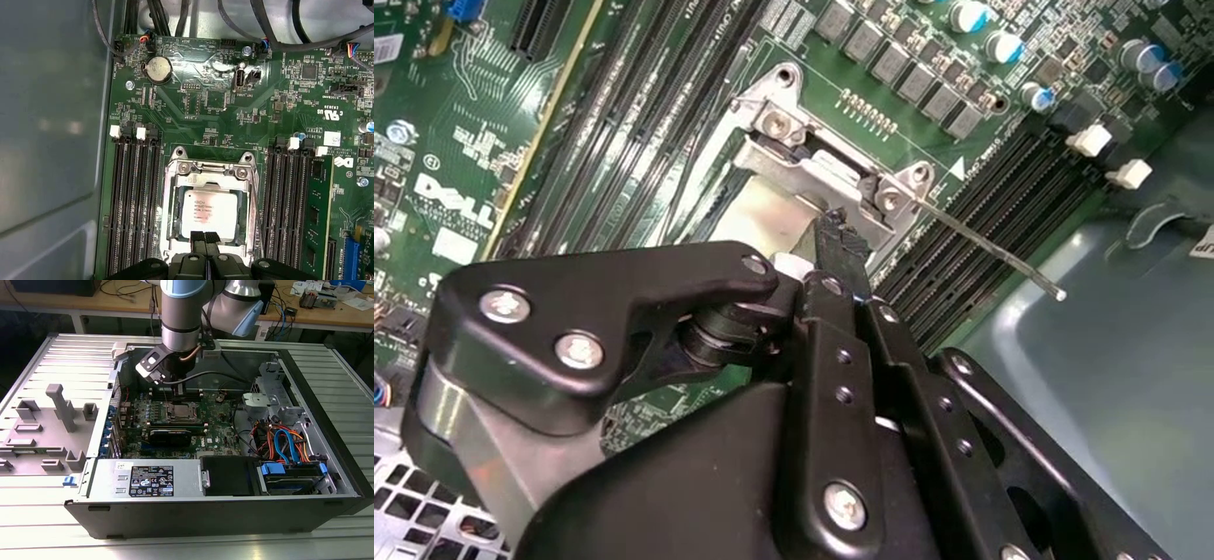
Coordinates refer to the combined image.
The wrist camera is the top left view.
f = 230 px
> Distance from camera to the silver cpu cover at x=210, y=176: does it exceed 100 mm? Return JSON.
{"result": true}
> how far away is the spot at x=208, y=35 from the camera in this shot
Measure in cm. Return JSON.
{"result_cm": 20.5}
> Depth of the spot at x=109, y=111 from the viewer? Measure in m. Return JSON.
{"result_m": 0.195}
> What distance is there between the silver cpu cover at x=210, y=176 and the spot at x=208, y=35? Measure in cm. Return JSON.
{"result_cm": 12.5}
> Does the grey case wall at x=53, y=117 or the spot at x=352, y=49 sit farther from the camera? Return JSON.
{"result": "spot at x=352, y=49"}
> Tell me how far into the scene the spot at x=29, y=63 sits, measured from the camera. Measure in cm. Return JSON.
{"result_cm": 10.5}
